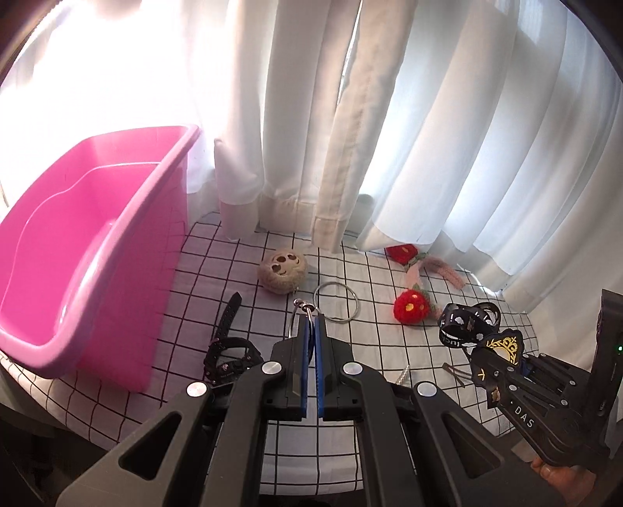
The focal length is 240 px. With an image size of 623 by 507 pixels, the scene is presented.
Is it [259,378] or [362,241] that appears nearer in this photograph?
[259,378]

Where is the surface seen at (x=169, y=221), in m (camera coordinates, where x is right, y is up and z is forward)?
(-0.183, 0.051, 0.267)

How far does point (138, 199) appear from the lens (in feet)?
0.495

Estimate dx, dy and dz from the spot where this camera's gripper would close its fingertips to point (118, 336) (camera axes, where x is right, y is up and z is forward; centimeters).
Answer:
(-16.3, -2.9, 1.6)

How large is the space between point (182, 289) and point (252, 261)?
0.121 metres

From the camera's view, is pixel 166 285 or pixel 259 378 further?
pixel 166 285

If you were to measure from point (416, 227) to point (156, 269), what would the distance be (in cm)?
37.8

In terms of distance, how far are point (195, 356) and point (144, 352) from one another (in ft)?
0.223

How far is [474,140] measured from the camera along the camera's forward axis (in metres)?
0.250

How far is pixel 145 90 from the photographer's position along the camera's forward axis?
0.228 metres

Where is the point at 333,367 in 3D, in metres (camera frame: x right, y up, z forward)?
(0.008, -0.038, 0.080)

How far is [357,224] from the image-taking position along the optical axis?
0.477m

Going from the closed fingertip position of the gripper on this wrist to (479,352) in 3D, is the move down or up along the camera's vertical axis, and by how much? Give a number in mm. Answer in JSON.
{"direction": "down", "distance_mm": 48}

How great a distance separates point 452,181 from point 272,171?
27.6cm

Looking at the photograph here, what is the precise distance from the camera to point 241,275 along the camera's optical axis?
1.165 ft

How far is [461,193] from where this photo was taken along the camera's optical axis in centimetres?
38.3

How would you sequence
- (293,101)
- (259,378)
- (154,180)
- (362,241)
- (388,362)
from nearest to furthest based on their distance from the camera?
(259,378) → (154,180) → (293,101) → (388,362) → (362,241)

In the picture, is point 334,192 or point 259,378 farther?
point 334,192

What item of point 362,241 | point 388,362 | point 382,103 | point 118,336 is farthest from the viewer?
point 362,241

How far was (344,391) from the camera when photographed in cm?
6.9

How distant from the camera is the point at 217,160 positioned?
1.029 feet

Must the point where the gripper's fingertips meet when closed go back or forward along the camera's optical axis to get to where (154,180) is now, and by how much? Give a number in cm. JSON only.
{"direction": "forward", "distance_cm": 4.1}

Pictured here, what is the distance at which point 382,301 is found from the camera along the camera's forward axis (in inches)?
15.18

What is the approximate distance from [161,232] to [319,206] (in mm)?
232

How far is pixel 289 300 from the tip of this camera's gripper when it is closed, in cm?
21.9

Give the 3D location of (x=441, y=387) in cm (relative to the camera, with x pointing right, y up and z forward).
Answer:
(20.2, -19.6, 29.6)

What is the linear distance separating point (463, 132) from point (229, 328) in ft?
1.355
